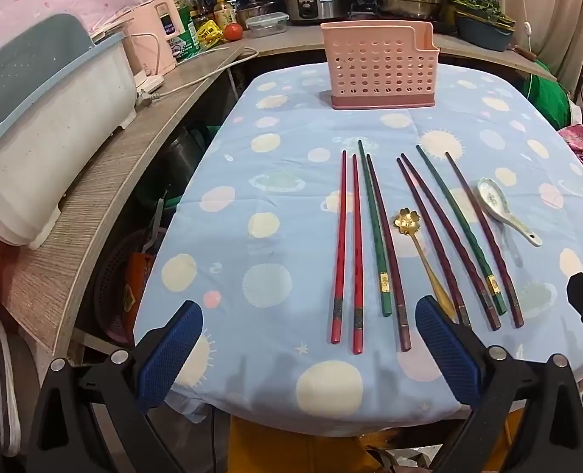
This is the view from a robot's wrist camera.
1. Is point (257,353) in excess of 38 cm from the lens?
no
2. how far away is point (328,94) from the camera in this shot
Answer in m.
The depth is 0.431 m.
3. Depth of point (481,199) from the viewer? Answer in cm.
It's 23.8 cm away.
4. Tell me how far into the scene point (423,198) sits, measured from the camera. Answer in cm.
It's 26.2 cm away.
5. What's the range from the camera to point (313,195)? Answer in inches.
Close to 11.6 in.
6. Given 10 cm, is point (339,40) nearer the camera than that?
no
